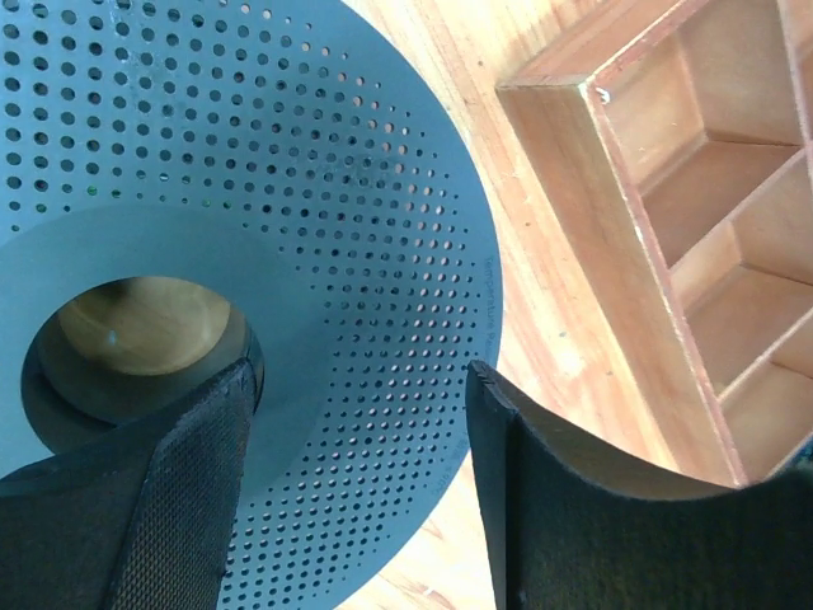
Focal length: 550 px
forward gap from the jaw tips along the approach axis to the compartmented wooden tray seen at (x=719, y=117) ... 14.3 centimetres
lateral correction for the perforated flange seen at (x=211, y=142) ... left
lens-to-perforated flange seen at (x=211, y=142) distance ... 12.3 centimetres
left or right from the jaws to the compartmented wooden tray seen at (x=719, y=117) ... right
